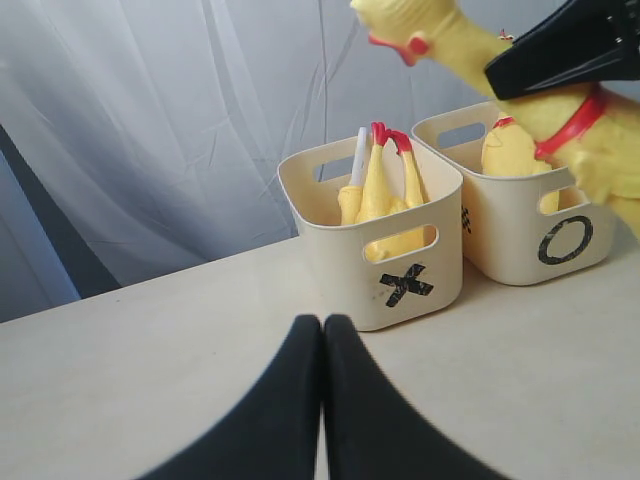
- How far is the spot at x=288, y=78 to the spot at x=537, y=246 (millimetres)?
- about 473 mm
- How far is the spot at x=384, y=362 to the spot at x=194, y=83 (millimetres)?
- about 532 mm
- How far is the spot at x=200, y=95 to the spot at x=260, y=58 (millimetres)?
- about 114 mm
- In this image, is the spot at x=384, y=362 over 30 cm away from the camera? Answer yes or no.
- yes
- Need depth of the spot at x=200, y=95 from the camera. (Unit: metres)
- about 0.799 m
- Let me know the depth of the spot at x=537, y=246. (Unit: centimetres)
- about 51.9 cm
